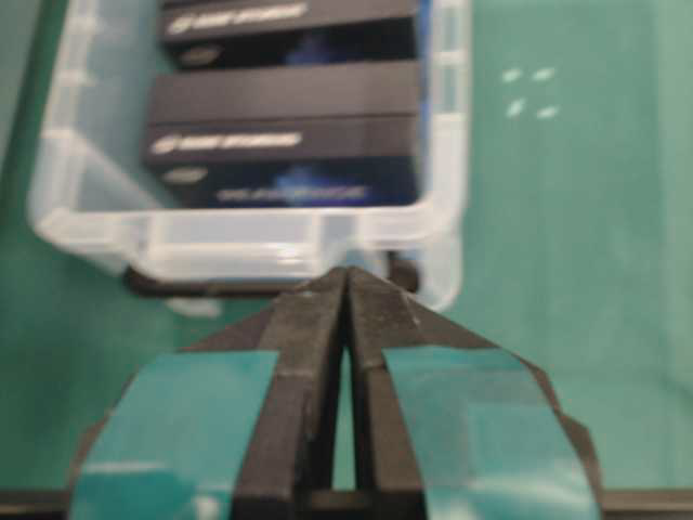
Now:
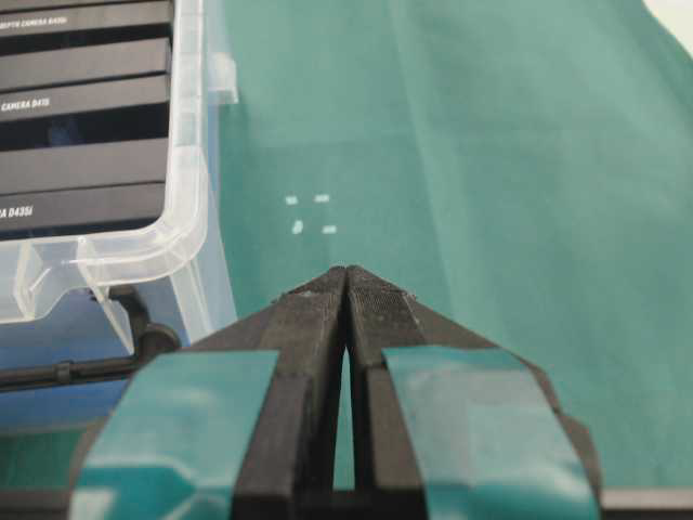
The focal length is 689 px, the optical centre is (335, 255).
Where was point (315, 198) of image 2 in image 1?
[536, 75]
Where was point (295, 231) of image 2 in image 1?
[510, 113]
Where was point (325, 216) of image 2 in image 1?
[544, 96]
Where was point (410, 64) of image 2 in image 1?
out of view
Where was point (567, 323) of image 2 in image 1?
out of view
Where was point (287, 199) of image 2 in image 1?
[506, 75]
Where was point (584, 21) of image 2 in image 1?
out of view
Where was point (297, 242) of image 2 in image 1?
[514, 124]
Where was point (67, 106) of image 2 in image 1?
[317, 19]
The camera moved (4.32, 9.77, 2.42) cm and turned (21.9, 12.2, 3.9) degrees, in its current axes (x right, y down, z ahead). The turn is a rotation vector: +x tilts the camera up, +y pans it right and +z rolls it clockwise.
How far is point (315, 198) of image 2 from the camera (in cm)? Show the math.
In image 1: (536, 75)
Lens distortion: small
Corrected for the turn = (536, 75) rotated by (-21.9, -12.2, -3.9) degrees = (376, 338)
Shift in y = 338 − 198 = 140 px
Pixels from centre = 338 − 255 = 83 px
Depth = (focal length × move down − pixels from centre × move ahead) ÷ shift = (689 × 9.77 − 83 × 2.42) ÷ 140 = (6731.53 − 200.86) ÷ 140 = 6530.67 ÷ 140 = 46.6 cm
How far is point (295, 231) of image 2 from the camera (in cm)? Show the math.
In image 1: (510, 113)
Lens distortion: small
Corrected for the turn = (510, 113) rotated by (-21.9, -12.2, -3.9) degrees = (357, 374)
Shift in y = 374 − 231 = 143 px
Pixels from centre = 374 − 255 = 119 px
Depth = (focal length × move down − pixels from centre × move ahead) ÷ shift = (689 × 9.77 − 119 × 2.42) ÷ 143 = (6731.53 − 287.98) ÷ 143 = 6443.55 ÷ 143 = 45.1 cm
